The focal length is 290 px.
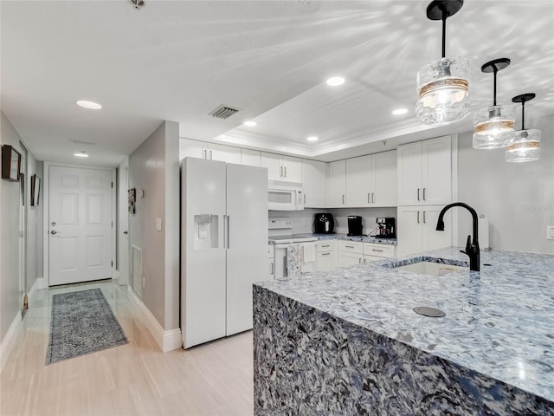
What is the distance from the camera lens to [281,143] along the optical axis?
161 inches

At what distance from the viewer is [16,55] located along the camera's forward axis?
1.59 m

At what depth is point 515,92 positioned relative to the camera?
2.28m

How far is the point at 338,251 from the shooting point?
446 cm

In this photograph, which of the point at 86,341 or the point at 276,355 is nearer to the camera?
the point at 276,355

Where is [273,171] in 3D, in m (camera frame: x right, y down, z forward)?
(-0.04, -0.54, 4.28)

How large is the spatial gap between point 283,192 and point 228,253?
1620mm

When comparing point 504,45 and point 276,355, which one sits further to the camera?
point 504,45

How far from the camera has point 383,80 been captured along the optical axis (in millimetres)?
2135

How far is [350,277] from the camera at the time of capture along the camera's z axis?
1.44m

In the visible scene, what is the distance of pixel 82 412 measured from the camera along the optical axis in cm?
186

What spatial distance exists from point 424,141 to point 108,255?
5527mm

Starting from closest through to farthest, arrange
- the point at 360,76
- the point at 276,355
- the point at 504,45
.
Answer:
1. the point at 276,355
2. the point at 504,45
3. the point at 360,76

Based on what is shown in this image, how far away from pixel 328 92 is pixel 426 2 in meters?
1.17

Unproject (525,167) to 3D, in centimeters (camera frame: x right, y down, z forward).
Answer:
(244, -39, 285)

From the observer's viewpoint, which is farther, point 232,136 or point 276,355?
point 232,136

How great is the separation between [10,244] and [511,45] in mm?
4132

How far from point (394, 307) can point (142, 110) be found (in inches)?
94.4

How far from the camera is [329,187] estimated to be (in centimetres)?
505

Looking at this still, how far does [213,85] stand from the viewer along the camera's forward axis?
6.55 feet

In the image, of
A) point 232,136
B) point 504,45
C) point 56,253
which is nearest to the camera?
point 504,45

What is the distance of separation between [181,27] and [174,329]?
2.49 m

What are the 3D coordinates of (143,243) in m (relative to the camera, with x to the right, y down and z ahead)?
(-1.60, 0.43, 3.46)
